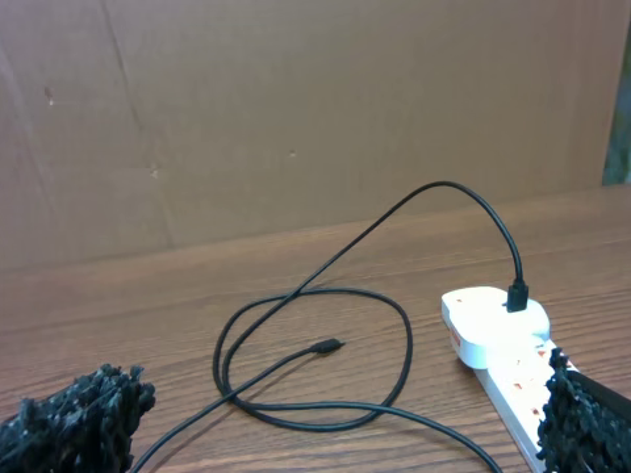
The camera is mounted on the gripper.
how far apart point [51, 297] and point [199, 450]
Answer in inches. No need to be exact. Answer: 14 in
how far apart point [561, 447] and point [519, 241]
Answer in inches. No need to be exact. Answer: 19 in
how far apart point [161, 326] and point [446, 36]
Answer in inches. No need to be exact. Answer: 20 in
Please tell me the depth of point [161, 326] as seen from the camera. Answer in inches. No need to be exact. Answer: 18 in
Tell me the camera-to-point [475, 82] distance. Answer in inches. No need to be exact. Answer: 22 in
